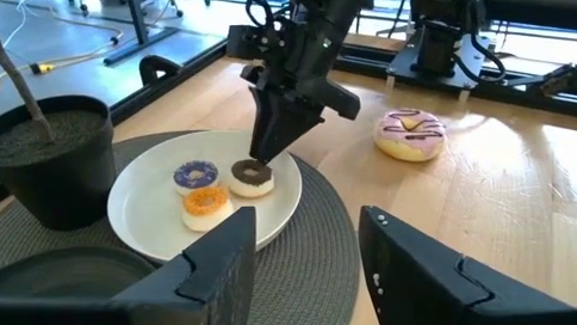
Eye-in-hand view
What is the depth value of the spot at pixel (235, 159)?
45.9 cm

Depth to the spot at pixel (414, 44), please.
68.0 cm

Depth reading at the spot at pixel (355, 79)?
65.8 cm

closer to camera: the spot at pixel (80, 60) or the spot at pixel (115, 281)?
the spot at pixel (115, 281)

Depth of the spot at pixel (429, 220) from the viewer?
39.3 cm

Tell me the distance between the spot at pixel (235, 159) and the spot at pixel (355, 79).
29.9 cm

Using depth, how far is the spot at pixel (429, 220) from the spot at pixel (414, 44)?
39.6 cm

Estimate the distance that separates the spot at pixel (115, 281) and the spot at pixel (80, 60).
365.7 cm

